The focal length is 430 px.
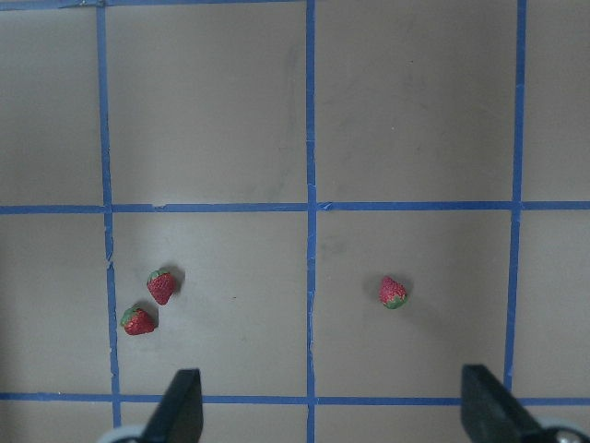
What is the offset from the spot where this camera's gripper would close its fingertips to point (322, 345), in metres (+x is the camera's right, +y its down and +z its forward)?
(0.019, 0.090, 0.357)

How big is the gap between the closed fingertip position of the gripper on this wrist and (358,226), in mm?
351

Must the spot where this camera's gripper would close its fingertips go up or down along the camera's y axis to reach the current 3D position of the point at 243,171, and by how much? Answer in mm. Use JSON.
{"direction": "up", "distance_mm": 118}

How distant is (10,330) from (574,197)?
2.278ft

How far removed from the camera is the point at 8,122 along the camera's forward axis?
502 millimetres

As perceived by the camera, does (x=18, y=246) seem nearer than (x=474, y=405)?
No

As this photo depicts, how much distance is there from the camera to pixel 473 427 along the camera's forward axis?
0.446ft

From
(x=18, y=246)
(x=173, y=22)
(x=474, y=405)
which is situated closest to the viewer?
(x=474, y=405)

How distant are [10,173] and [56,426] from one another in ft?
1.051

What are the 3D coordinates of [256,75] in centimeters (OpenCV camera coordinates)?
(-4.5, -16.8, 48.8)

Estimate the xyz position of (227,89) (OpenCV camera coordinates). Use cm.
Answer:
(-7.9, -15.2, 49.0)

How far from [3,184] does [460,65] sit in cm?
55.1

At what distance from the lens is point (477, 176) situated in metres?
0.491

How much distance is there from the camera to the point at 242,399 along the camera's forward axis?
52.9 centimetres

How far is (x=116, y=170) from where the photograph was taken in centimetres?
50.4

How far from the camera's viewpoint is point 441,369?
516 millimetres

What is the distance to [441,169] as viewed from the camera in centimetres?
49.2

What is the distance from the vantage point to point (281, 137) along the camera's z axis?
1.620 ft

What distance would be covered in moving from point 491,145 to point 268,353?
35.8 cm

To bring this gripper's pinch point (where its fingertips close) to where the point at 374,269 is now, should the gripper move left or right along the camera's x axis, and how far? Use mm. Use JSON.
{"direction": "right", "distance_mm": 81}

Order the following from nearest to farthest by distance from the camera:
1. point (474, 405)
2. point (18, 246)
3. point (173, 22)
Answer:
point (474, 405) → point (173, 22) → point (18, 246)

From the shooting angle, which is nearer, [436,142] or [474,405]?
[474,405]

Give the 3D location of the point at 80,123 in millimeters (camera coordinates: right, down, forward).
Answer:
(-252, -117, 499)

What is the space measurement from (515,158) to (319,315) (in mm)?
290

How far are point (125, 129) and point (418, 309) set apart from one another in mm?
404

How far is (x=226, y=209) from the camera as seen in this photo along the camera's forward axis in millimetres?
504
